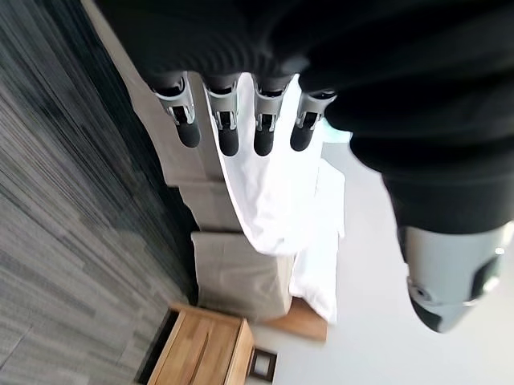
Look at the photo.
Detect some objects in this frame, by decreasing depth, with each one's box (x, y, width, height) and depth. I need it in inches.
- small brown frame: [248, 347, 29, 36]; 51.2 in
- wooden nightstand: [148, 305, 106, 80]; 43.8 in

